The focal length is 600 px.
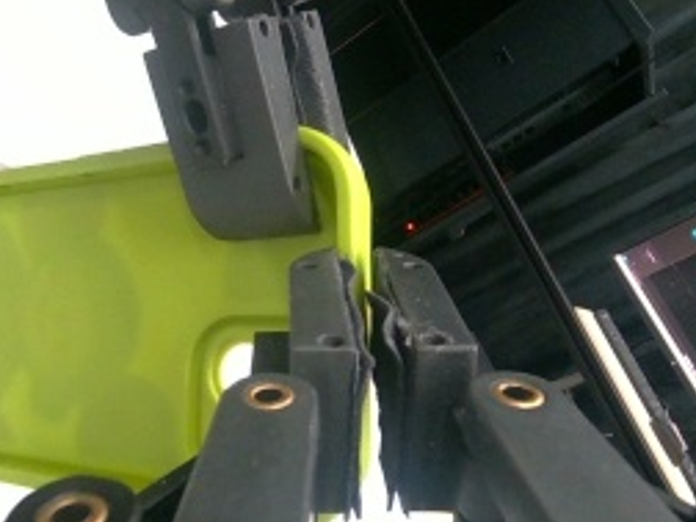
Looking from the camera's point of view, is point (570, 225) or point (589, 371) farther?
point (570, 225)

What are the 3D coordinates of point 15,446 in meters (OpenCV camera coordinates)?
(-0.080, 0.045, 0.138)

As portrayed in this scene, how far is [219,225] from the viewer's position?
0.376 feet

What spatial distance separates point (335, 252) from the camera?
92 mm

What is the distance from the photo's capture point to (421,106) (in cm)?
155.2

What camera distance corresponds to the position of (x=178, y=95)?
3.97 inches

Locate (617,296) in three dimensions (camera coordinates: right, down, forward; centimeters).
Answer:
(85.8, 11.5, 198.9)

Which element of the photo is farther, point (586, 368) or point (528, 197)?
point (528, 197)

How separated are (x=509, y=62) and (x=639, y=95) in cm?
34.4

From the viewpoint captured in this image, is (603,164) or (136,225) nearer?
(136,225)

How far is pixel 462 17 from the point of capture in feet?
5.038

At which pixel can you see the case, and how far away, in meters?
(51, 305), 0.138 meters

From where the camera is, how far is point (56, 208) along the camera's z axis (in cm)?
13.4

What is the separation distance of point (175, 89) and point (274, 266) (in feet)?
0.130

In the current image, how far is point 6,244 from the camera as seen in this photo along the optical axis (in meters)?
0.141

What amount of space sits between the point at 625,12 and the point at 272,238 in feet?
5.201

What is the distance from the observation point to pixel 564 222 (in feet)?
6.742

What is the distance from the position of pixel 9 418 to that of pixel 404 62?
4.947ft
